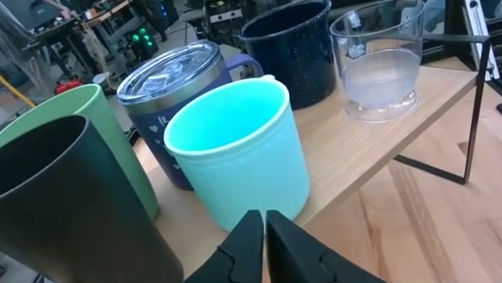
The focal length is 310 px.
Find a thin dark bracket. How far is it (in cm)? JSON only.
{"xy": [462, 178], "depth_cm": 37.4}
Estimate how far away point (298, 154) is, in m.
0.201
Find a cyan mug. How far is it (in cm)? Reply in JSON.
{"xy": [228, 152], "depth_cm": 17.1}
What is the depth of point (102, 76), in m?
4.604
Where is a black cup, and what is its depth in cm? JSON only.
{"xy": [284, 37], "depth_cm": 29.4}
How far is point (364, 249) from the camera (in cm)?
35.2
